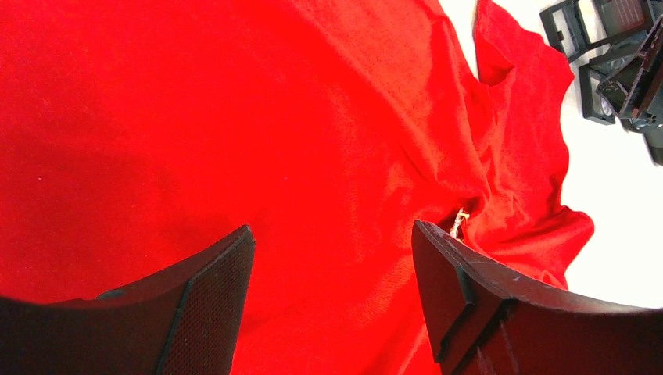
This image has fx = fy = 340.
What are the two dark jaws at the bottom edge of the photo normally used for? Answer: Gripping and holding objects
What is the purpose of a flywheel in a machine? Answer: A flywheel stores rotational energy and helps to keep the speed of the machine steady.
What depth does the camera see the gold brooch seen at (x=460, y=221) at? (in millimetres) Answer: about 252 millimetres
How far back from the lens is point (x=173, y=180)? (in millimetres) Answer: about 168 millimetres
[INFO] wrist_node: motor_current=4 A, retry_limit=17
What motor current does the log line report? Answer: The log line reports a motor current of 4 A.
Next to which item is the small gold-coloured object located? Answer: The red fabric
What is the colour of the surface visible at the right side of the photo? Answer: White
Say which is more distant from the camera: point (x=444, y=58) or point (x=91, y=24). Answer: point (x=444, y=58)
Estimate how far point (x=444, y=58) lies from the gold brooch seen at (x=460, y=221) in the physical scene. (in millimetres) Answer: about 135 millimetres
